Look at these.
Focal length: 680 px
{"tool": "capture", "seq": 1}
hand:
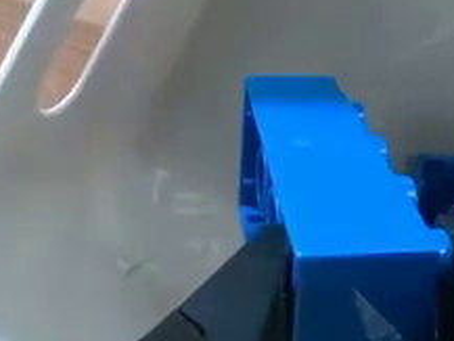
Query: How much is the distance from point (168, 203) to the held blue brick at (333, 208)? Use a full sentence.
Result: The actual distance between point (168, 203) and the held blue brick at (333, 208) is close to 11.4 cm.
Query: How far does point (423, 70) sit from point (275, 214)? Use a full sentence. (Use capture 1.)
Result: Point (275, 214) and point (423, 70) are 10.6 cm apart.
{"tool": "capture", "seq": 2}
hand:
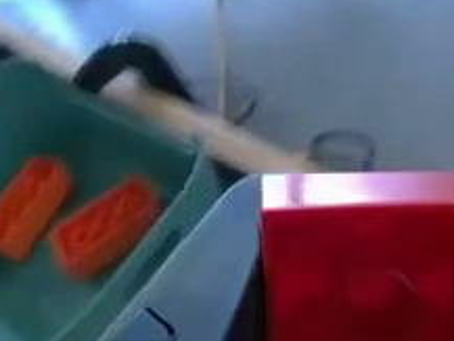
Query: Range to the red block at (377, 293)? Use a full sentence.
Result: The range from the camera to the red block at (377, 293) is 8.3 cm.
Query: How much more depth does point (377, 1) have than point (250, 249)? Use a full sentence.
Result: Point (377, 1) is more remote from the camera than point (250, 249) by 163.4 cm.
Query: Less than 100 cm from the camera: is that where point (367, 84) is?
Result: No
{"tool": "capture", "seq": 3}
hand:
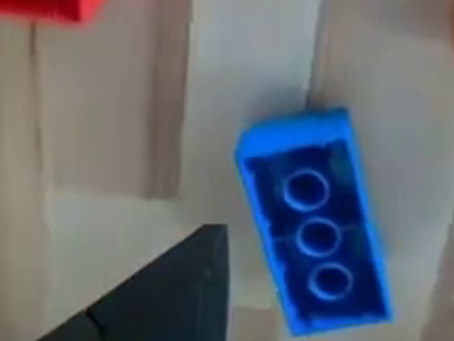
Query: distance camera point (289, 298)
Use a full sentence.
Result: The camera is separated from point (289, 298) by 19.7 cm.
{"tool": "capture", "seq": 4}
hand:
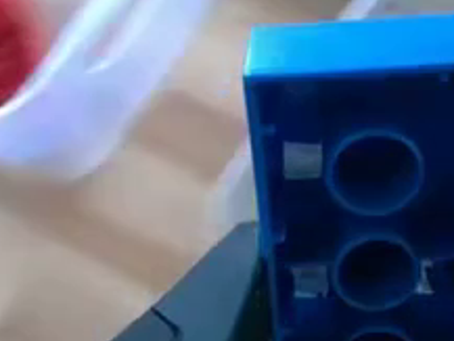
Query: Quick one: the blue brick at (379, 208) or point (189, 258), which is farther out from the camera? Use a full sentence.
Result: In terms of distance to the camera, between point (189, 258) and the blue brick at (379, 208) the larger belongs to point (189, 258).
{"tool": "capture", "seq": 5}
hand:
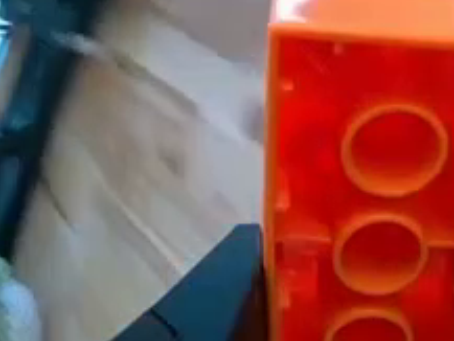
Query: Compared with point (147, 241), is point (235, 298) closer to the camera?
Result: Yes
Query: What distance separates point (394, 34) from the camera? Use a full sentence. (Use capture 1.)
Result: Seen from the camera, point (394, 34) lies at a depth of 19.1 cm.
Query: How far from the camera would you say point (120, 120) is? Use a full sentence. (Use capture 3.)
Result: The distance from the camera to point (120, 120) is 21.4 cm.
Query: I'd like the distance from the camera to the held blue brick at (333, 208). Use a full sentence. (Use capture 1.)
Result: Relative to the camera, the held blue brick at (333, 208) sits at a depth of 9.7 cm.
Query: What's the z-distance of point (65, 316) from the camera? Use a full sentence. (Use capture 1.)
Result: Looking through the camera, point (65, 316) is about 14.8 cm away.
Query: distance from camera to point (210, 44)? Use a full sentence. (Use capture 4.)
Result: The camera is separated from point (210, 44) by 27.5 cm.
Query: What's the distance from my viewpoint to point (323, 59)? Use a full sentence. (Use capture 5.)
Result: Measured from the camera, point (323, 59) is 7.7 cm away.
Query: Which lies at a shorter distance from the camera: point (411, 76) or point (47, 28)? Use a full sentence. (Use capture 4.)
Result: Comparing point (411, 76) with point (47, 28), the nearer to the camera is point (411, 76).
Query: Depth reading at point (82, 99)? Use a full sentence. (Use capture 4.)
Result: Point (82, 99) is at a depth of 21.6 cm.
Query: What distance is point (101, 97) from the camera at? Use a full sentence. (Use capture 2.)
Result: The distance between the lens and point (101, 97) is 49.3 cm.
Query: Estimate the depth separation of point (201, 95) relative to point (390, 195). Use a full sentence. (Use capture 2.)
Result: The additional distance from the camera to point (201, 95), beyond point (390, 195), is 164.7 cm.
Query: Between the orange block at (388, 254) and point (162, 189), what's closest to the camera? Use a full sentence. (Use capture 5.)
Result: In the comparison between the orange block at (388, 254) and point (162, 189), the closer to the camera is the orange block at (388, 254).
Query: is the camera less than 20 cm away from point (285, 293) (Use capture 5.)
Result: Yes
